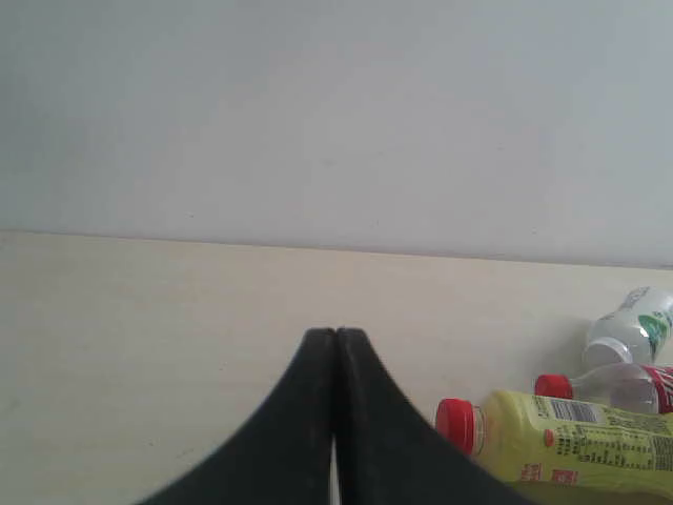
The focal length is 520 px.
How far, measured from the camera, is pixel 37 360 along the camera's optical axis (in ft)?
1.436

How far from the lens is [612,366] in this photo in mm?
443

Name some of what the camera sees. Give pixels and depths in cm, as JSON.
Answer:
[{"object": "yellow bottle", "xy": [573, 443], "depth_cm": 34.1}]

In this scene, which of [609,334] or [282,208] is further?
[282,208]

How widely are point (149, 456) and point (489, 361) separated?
1.034 ft

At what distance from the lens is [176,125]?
2.017ft

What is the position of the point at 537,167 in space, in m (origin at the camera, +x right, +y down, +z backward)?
(0.277, -0.084, -0.710)

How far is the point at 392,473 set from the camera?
0.211ft

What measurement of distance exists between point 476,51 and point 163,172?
0.408m

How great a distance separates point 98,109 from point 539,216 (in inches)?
23.33

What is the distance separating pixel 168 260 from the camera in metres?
0.616

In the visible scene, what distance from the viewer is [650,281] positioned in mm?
745

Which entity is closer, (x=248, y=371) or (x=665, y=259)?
(x=248, y=371)

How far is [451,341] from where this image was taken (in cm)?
53.2

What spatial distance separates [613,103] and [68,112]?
676 mm

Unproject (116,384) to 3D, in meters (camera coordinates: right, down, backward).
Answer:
(-0.177, 0.126, -0.423)

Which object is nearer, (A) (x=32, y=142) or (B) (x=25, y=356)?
(B) (x=25, y=356)

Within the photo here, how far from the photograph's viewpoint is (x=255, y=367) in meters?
0.459
